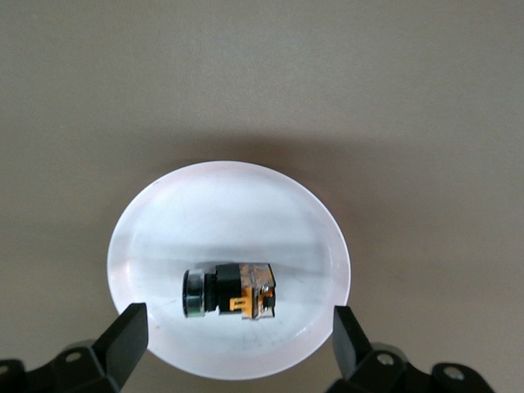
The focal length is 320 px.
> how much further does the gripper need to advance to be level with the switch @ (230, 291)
6 cm
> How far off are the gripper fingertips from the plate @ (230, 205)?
10 cm
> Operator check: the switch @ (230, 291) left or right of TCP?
Left
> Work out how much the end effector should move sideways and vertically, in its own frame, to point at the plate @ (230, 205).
1 cm to the left, 4 cm up
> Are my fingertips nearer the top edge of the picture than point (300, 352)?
Yes
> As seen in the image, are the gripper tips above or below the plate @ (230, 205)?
Below
